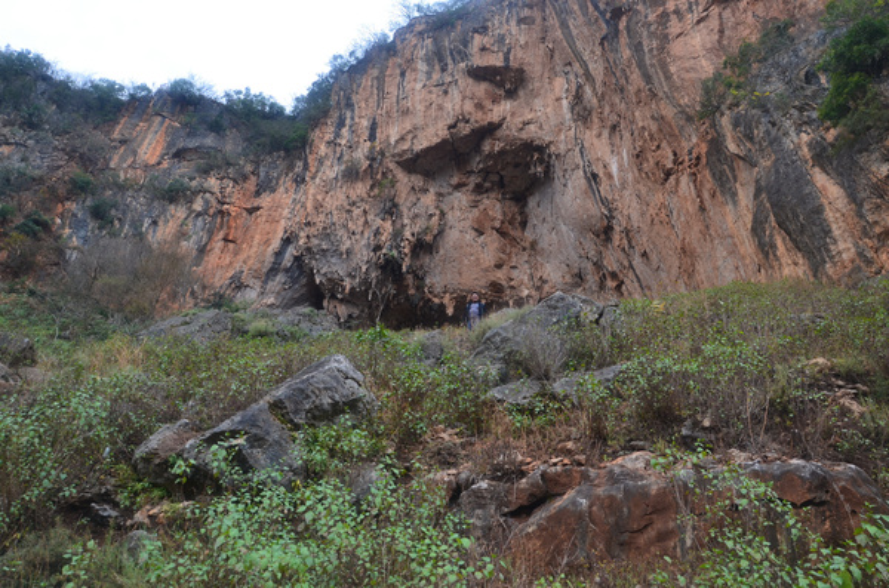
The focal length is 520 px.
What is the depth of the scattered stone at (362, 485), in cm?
454.7
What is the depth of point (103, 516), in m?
4.531
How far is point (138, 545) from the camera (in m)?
3.765
